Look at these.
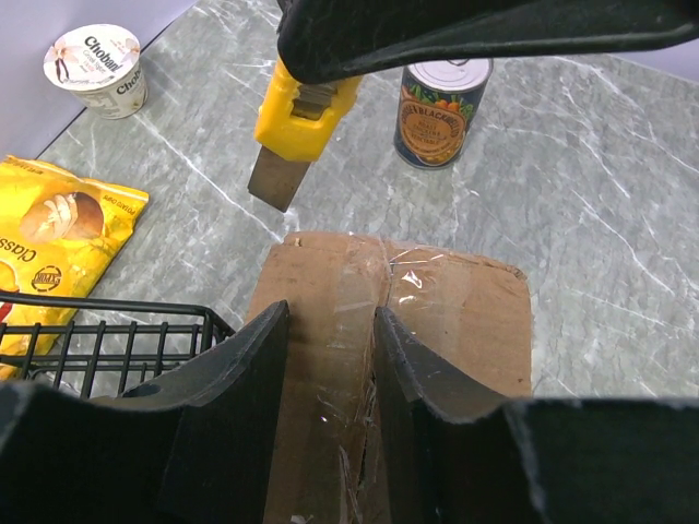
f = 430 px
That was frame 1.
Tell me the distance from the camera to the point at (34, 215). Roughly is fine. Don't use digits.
Thirty-nine centimetres.

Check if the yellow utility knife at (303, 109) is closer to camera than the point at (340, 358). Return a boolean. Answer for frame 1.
True

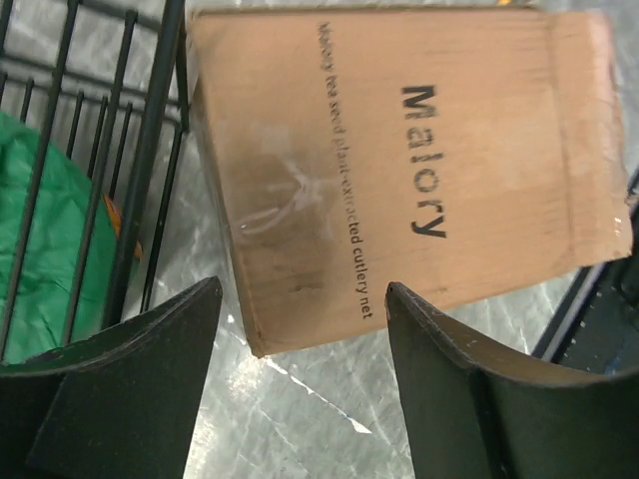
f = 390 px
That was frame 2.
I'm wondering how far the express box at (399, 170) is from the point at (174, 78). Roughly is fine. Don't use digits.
Seventeen centimetres.

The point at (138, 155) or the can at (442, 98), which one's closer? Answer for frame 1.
The can at (442, 98).

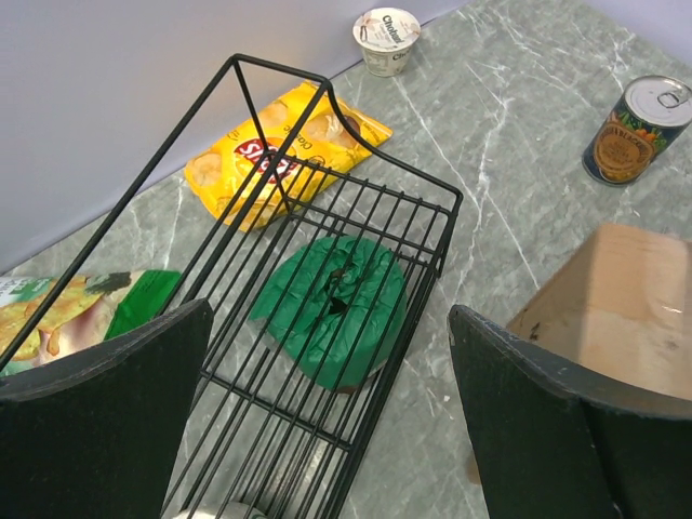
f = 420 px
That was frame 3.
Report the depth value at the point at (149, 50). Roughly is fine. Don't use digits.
Forty-six centimetres.

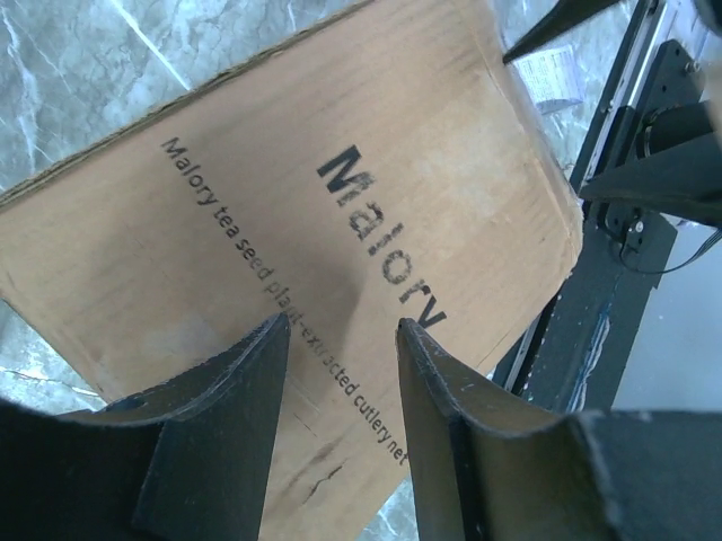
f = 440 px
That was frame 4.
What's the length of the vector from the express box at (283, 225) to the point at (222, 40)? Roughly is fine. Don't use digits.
Fifteen centimetres.

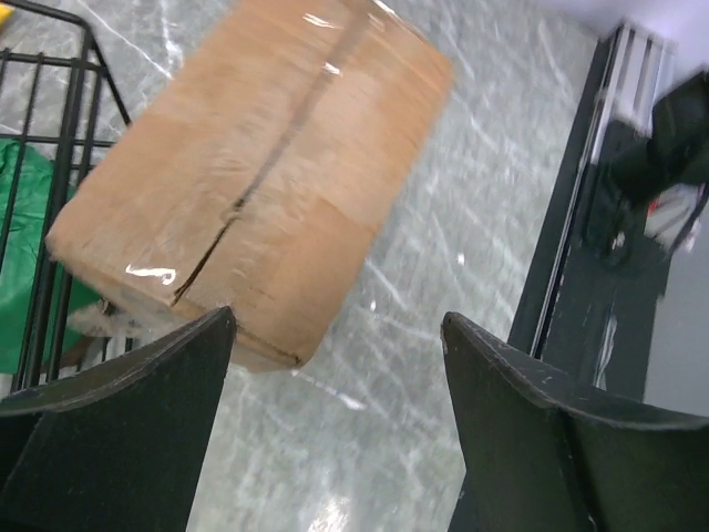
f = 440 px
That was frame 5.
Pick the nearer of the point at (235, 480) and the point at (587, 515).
The point at (587, 515).

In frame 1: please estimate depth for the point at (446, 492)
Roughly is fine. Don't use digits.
Six centimetres.

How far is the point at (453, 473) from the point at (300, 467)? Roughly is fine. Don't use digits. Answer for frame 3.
Fifteen centimetres.

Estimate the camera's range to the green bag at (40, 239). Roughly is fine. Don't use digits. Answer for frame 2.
Thirteen centimetres.

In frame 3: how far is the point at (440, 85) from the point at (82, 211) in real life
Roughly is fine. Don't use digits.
Fifty-three centimetres.

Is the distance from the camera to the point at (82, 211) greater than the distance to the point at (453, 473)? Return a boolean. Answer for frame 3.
True

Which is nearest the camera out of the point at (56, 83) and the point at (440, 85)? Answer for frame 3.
The point at (56, 83).

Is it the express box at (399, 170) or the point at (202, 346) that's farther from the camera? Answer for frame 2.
The express box at (399, 170).

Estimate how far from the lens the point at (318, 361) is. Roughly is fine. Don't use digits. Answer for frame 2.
Thirty centimetres.

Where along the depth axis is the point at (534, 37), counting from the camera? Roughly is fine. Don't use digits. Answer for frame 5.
Fifty-eight centimetres.

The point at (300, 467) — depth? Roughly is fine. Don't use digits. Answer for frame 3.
Forty-one centimetres.

